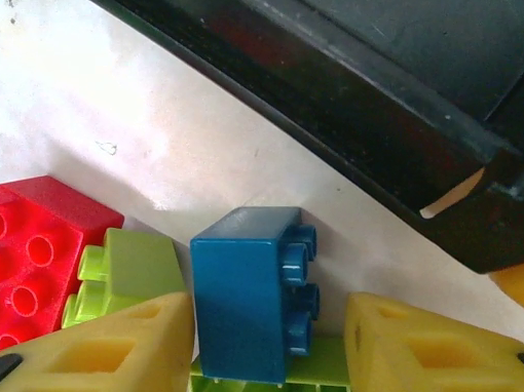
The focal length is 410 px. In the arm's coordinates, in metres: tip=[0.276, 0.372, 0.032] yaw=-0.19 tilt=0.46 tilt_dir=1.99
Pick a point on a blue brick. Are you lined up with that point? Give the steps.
Blue brick: pixel (248, 294)
Where the gripper would land: (271, 312)
Error right in the image ≈ -0.002 m
Error up in the image ≈ 0.008 m
Image right, in the arm's axes = (cos(yaw), sin(yaw)) = (cos(-0.19), sin(-0.19)) = (0.982, -0.189)
Image up, in the arm's axes = (-sin(yaw), cos(yaw)) = (0.189, 0.982)
Move = error right × image right + error up × image up = -0.002 × (0.982, -0.189) + 0.008 × (0.189, 0.982) = (0.000, 0.008) m
Goal = tip + move = (0.276, 0.372) + (0.000, 0.008) = (0.276, 0.380) m
Length of the move = √(0.000² + 0.008²) = 0.008 m
Lined up (within 0.02 m)? 0.008 < 0.02, so yes
